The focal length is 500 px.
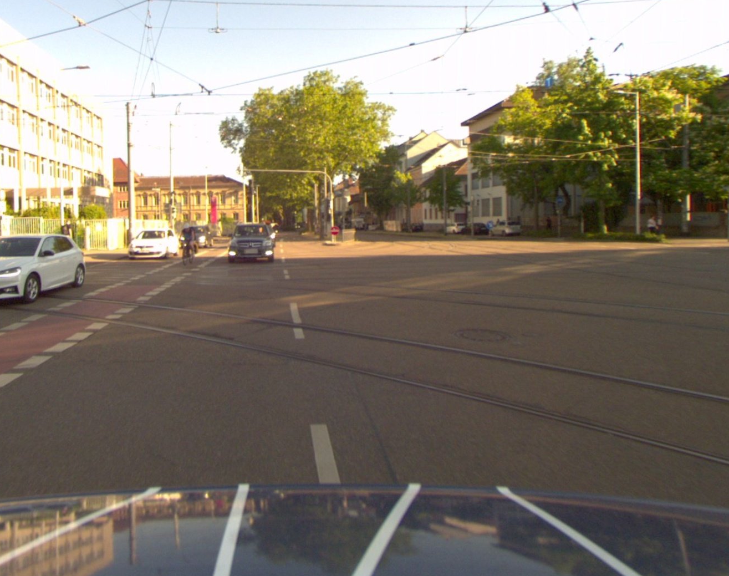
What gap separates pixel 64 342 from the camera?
21.9ft

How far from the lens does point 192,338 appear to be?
721cm

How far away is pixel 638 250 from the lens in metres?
25.6

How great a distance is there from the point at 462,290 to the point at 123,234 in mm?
26429

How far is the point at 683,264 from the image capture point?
738 inches

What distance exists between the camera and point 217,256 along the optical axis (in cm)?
2351

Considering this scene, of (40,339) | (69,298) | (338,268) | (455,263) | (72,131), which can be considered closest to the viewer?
(40,339)

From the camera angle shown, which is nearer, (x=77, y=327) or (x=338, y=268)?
(x=77, y=327)

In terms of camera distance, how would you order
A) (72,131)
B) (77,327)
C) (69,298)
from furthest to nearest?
1. (72,131)
2. (69,298)
3. (77,327)

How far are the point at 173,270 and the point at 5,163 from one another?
41.8m

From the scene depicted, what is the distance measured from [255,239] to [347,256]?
14.1 ft

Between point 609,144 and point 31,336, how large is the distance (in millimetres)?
41058

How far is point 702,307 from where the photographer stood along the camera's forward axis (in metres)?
10.4

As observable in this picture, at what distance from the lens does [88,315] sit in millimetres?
8620

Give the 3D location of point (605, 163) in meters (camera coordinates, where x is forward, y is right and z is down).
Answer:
(39.94, 16.17, -8.96)

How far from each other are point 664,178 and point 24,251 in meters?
42.7

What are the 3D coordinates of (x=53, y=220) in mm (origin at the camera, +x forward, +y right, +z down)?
(28611, -20032, -4119)

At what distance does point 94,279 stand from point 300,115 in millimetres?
38800

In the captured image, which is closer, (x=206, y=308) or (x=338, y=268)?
(x=206, y=308)

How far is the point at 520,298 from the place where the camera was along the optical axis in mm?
11132

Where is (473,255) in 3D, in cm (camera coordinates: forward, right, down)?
(2243, 411, -141)

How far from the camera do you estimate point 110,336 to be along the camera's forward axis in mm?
7162
